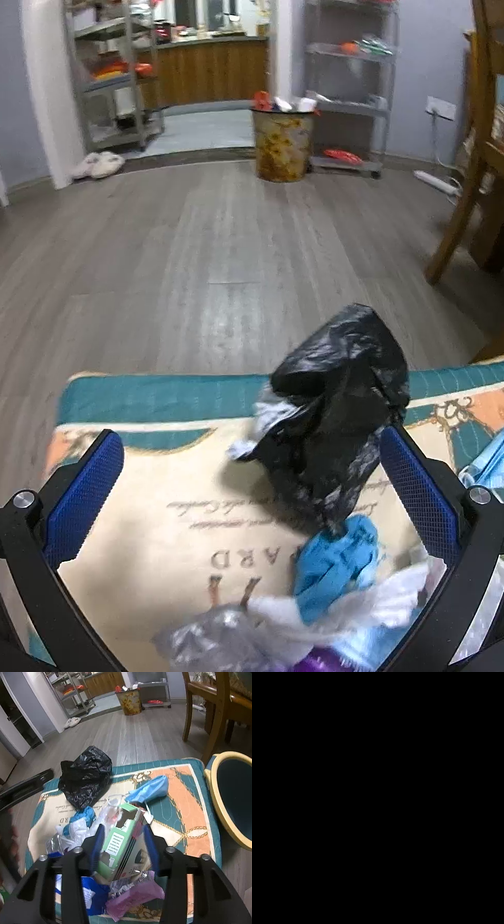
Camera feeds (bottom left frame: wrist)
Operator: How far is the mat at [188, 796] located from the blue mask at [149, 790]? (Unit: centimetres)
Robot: ~9.0 cm.
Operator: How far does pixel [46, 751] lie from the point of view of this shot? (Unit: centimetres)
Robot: ~117.4 cm.
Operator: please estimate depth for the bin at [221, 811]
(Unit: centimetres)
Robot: ~16.2 cm.
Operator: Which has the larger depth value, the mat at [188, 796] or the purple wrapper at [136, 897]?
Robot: The mat.
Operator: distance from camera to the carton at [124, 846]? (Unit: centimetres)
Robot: ~9.1 cm.
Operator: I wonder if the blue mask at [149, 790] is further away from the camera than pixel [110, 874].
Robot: Yep.
